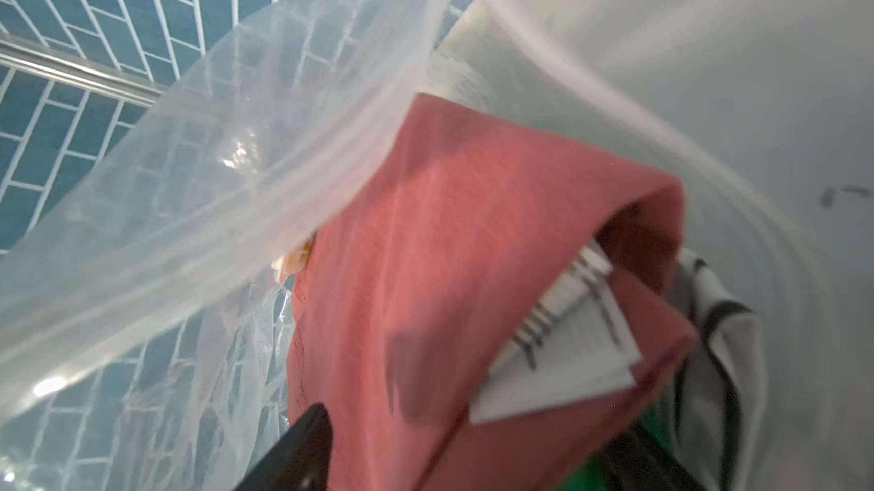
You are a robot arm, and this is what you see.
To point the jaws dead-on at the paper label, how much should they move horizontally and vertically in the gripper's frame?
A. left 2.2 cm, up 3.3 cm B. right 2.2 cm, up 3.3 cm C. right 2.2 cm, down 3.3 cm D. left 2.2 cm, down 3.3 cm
B

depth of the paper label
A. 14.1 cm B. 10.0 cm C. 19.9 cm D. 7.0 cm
D

